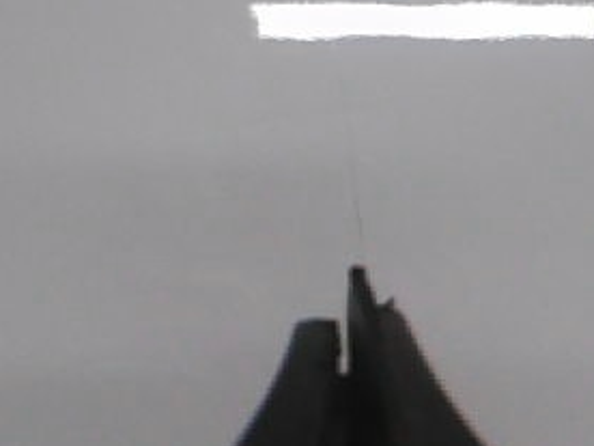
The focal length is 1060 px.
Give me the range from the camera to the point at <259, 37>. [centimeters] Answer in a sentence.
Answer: Along the camera's viewing axis, the point at <259, 37> is 31.3cm out.
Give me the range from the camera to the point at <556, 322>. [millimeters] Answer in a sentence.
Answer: Seen from the camera, the point at <556, 322> lies at a depth of 316mm.
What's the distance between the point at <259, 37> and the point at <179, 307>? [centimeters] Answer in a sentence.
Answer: The real-world distance between the point at <259, 37> and the point at <179, 307> is approximately 8.3cm.
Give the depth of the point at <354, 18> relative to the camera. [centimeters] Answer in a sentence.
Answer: From the lens, the point at <354, 18> is about 31.1cm away.
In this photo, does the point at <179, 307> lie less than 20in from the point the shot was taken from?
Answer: yes
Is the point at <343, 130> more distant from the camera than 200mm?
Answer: yes
